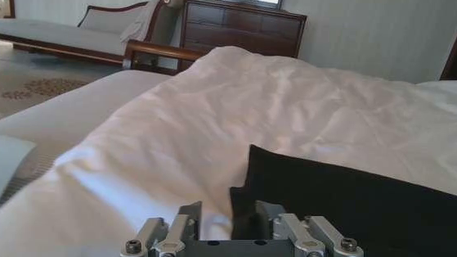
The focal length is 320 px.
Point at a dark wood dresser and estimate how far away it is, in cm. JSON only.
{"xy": [263, 31], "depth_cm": 304.8}
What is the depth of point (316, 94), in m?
0.92
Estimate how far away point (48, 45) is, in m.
3.09
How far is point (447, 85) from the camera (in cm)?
149.0
